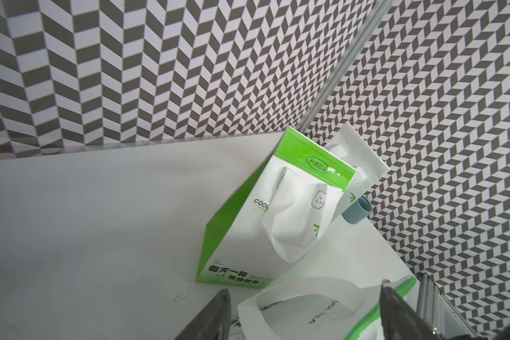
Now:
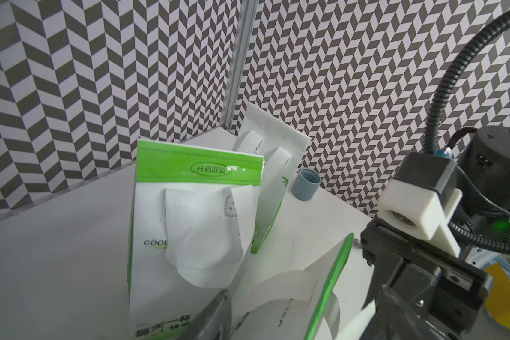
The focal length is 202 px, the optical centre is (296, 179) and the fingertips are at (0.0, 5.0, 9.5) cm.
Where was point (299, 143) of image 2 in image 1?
[377, 169]
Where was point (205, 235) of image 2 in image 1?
[295, 214]
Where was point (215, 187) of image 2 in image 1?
[314, 180]
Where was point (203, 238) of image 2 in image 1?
[293, 215]
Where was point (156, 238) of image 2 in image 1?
[263, 200]
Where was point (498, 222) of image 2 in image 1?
out of view
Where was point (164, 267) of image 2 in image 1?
[256, 225]
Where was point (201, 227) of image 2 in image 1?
[297, 206]
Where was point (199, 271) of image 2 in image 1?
[275, 240]
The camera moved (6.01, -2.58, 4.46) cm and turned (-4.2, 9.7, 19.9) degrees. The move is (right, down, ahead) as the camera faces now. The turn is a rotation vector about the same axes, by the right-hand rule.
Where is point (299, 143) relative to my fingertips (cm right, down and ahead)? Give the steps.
Match in image 1: (377, 169)
Lens distortion: small
Without the rotation = (377, 169) rotated by (4.2, -9.7, -19.9) degrees = (330, 135)
Disparity in x = 330 - 299 = 31 px
Pixels from centre = 330 - 296 = 34 px
Depth = (focal length · move right - pixels from centre · move ahead) / disparity = (202 · 6.01 - 34 · 4.46) / 31 = (1214.02 - 151.64) / 31 = 1062.38 / 31 = 34.3 cm
Right of the camera ≈ 0.5 cm
Down from the camera ≈ -5.8 cm
From the fingertips = (right, down, depth) - fingertips = (0.5, -5.8, 34.3) - (0.0, 5.0, 9.5) = (0.5, -10.8, 24.8) cm
If I closed now, would that point be between the fingertips? no
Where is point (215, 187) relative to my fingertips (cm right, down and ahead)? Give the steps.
Match in image 1: (314, 180)
Lens distortion: small
Without the rotation = (314, 180) rotated by (4.2, -9.7, -19.9) degrees = (277, 165)
Disparity in x = 277 - 215 = 62 px
Pixels from centre = 277 - 296 = -19 px
Depth = (focal length · move right - pixels from centre · move ahead) / disparity = (202 · 6.01 - (-19) · 4.46) / 62 = (1214.02 - (-84.74)) / 62 = 1298.76 / 62 = 20.9 cm
Right of the camera = (x - centre x) · depth / focal length = (215 - 296) · 20.9 / 202 = -8.4 cm
Down from the camera = (y - centre y) · depth / focal length = (187 - 179) · 20.9 / 202 = 0.8 cm
From the fingertips = (right, down, depth) - fingertips = (-8.4, 0.8, 20.9) - (0.0, 5.0, 9.5) = (-8.4, -4.2, 11.4) cm
If I closed now, would that point be between the fingertips? no
